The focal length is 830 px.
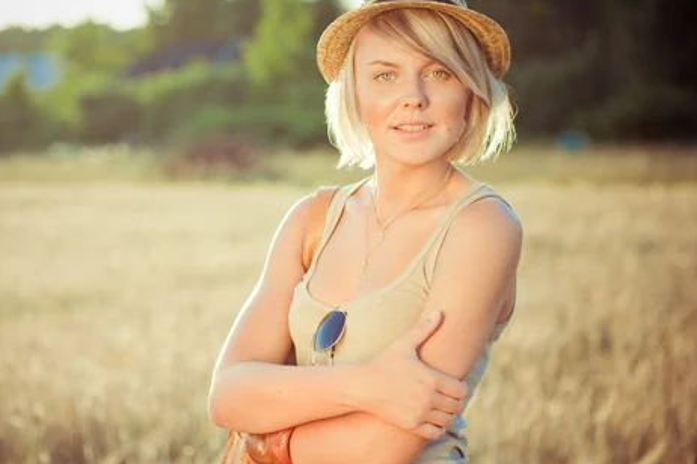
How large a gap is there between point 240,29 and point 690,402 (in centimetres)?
6211

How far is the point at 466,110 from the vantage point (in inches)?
86.7

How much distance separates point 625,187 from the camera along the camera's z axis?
693 inches

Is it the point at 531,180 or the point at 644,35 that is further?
the point at 644,35

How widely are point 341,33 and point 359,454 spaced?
1.06 meters

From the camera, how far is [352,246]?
2.18 metres

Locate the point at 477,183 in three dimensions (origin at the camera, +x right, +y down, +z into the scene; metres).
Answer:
(0.32, -0.12, 2.07)

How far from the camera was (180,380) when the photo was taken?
470 centimetres

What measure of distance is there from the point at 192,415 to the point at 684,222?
935cm

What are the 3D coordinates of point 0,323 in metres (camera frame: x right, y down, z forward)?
(-2.70, 0.71, 6.38)

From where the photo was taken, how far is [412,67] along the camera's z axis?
2.05 meters

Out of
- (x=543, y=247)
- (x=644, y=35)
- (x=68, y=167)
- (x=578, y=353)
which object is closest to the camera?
(x=578, y=353)

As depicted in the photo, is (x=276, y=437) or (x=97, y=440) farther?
(x=97, y=440)

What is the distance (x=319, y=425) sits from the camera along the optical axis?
194 centimetres

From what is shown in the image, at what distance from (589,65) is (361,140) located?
37.7 m

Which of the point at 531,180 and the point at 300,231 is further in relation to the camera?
the point at 531,180

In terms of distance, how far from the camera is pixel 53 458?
11.9ft

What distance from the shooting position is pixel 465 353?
1.90 m

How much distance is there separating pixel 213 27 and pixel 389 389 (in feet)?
216

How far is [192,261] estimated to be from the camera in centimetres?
965

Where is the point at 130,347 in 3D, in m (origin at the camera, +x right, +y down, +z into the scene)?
(-1.45, 0.77, 5.51)

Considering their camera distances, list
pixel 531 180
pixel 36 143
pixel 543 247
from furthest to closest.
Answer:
pixel 36 143 → pixel 531 180 → pixel 543 247

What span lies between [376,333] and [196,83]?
159ft
